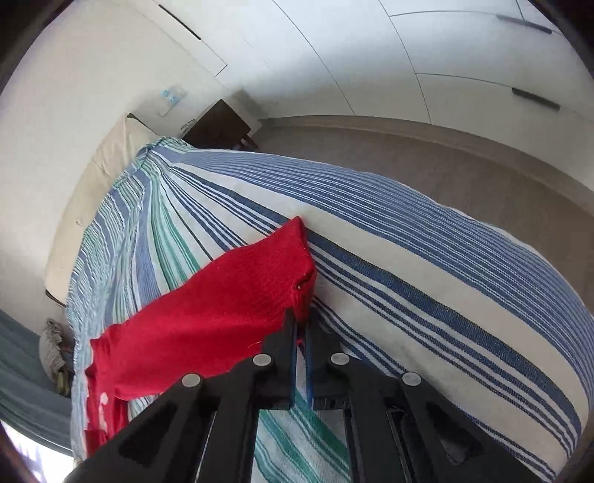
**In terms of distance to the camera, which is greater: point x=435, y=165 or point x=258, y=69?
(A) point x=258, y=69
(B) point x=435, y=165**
A

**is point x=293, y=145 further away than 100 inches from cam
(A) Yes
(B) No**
B

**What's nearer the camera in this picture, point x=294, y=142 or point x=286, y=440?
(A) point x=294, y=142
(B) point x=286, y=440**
B

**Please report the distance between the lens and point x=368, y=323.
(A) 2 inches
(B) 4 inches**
B

